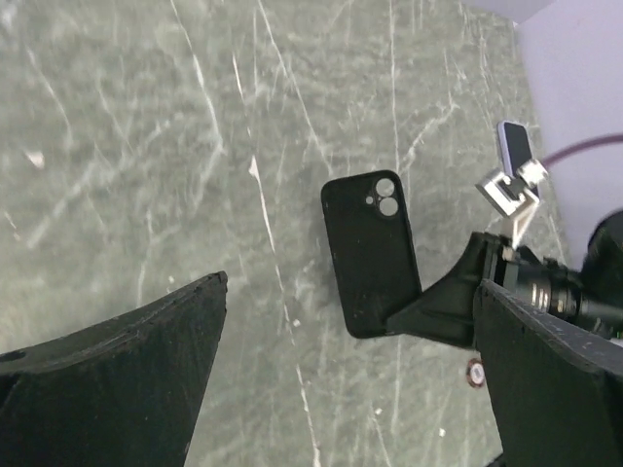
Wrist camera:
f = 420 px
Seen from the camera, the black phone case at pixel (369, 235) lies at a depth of 38.8 cm.
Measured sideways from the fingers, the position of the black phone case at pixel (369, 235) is 0.7 cm right.
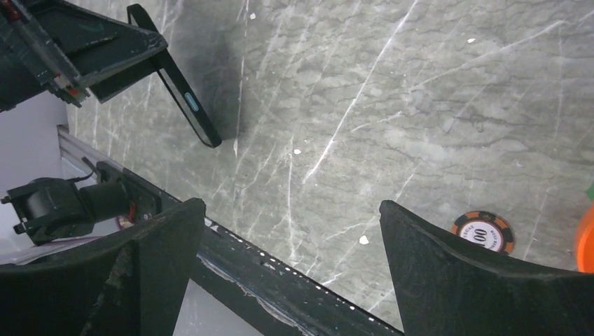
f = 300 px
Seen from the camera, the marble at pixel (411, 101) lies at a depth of 23.3 cm.
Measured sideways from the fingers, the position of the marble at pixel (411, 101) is 8.9 cm right.
